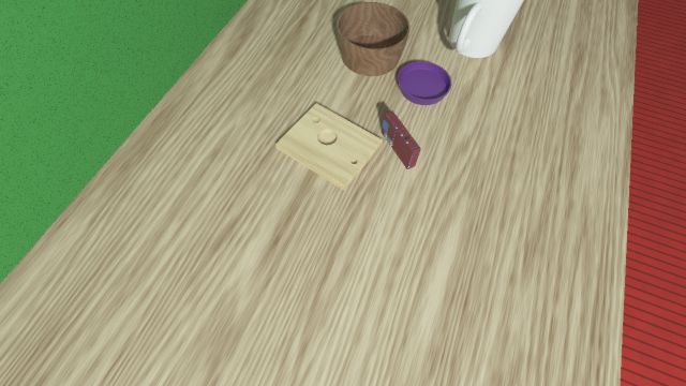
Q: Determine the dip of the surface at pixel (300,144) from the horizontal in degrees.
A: 0 degrees
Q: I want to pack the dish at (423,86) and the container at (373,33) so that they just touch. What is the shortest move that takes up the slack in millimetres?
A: 13 millimetres
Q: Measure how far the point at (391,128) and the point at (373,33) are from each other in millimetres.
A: 202 millimetres
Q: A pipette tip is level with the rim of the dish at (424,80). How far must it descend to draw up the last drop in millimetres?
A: 10 millimetres
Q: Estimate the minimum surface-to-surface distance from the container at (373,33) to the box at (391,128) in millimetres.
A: 90 millimetres
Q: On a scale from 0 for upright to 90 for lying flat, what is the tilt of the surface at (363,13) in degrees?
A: 6 degrees
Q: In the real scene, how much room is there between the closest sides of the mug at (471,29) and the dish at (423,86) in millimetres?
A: 28 millimetres
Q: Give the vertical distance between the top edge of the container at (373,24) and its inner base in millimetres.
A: 48 millimetres
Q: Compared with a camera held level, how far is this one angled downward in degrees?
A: 61 degrees
